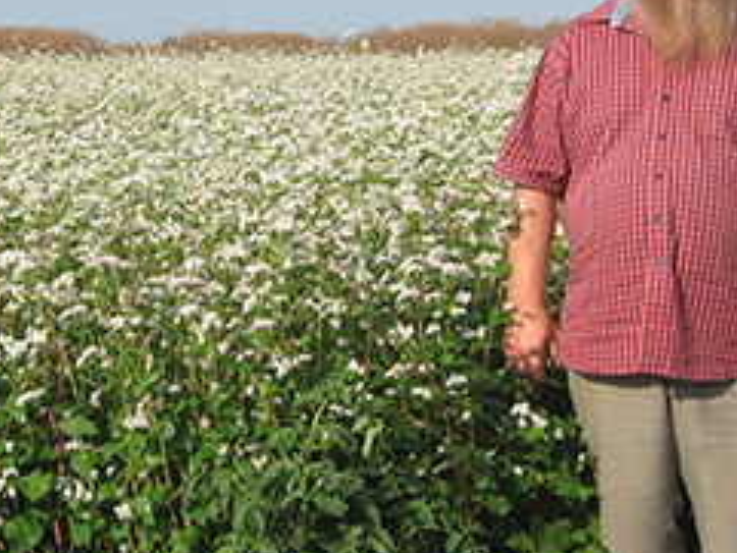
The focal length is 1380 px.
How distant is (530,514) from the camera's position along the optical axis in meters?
4.05

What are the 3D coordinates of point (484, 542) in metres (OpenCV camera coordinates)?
(0.30, 0.71, 3.80)

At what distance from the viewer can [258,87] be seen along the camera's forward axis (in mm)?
11354

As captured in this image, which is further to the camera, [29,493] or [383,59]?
[383,59]

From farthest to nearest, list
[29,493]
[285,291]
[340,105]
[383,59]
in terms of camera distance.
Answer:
[383,59]
[340,105]
[285,291]
[29,493]

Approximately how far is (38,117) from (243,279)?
4.37 metres

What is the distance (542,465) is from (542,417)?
0.26 meters

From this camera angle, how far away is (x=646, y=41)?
11.8 ft

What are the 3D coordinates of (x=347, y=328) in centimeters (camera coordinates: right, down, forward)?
(-7, 15, 401)

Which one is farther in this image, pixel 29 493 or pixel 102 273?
pixel 102 273

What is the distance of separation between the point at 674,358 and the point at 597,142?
598 mm

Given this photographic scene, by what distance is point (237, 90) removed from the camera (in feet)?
33.0

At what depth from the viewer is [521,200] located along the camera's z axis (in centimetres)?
385

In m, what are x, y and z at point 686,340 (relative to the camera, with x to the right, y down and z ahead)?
(0.79, 0.16, 3.55)

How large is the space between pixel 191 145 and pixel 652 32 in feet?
9.02

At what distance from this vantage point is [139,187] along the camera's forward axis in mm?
5033

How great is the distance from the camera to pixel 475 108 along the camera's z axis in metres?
7.81

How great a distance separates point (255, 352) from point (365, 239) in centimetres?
63

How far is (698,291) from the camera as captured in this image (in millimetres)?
3542

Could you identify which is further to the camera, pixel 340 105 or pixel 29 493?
pixel 340 105

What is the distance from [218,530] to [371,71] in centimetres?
1024

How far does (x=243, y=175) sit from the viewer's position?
5.00 metres

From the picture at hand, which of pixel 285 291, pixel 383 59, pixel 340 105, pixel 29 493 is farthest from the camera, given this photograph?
pixel 383 59
